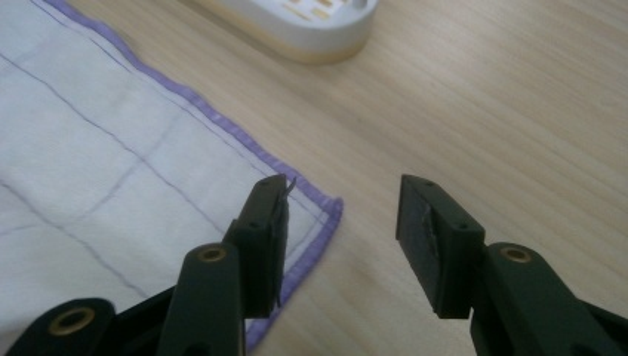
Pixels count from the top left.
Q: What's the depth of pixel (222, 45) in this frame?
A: 0.182 m.
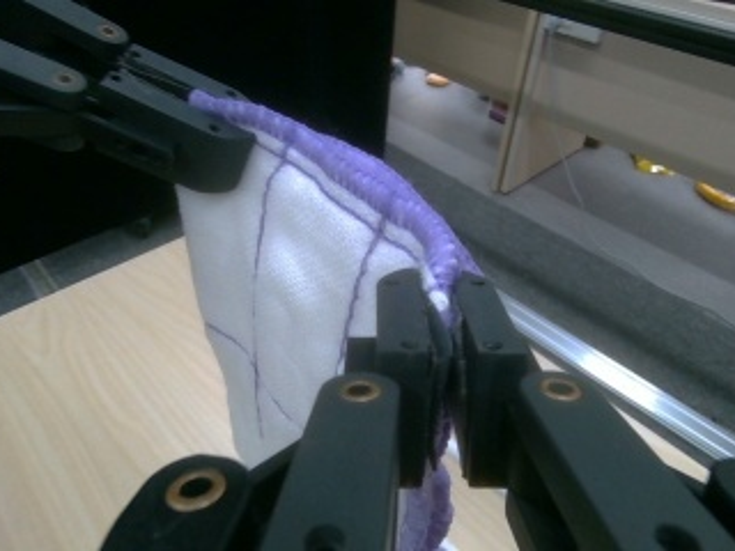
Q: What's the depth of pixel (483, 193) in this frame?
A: 1.841 m.
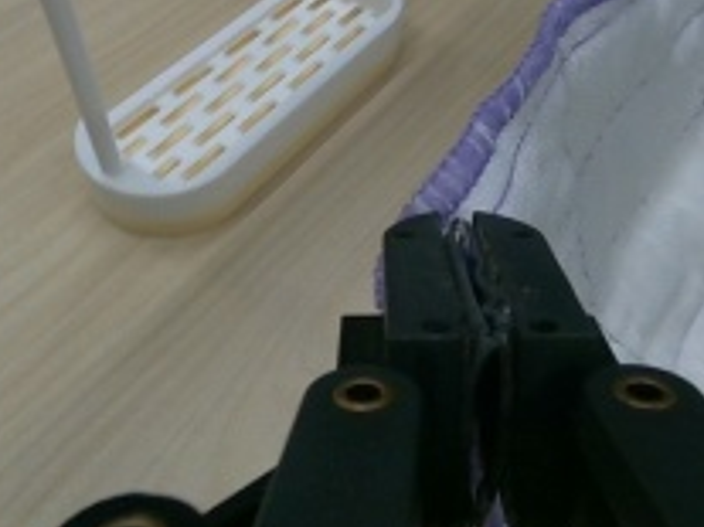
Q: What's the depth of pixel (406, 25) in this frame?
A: 0.357 m.
